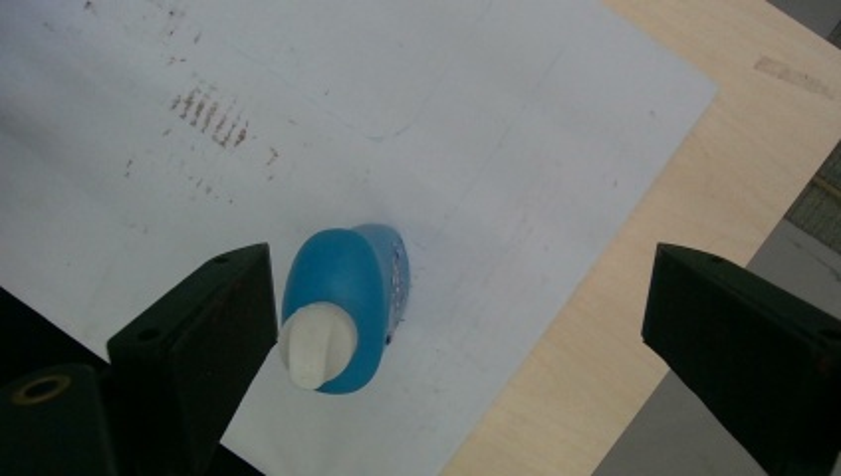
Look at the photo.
Query: Would the white cap make it through a 50 mm-wide passage? Answer yes or no.
Result: Yes.
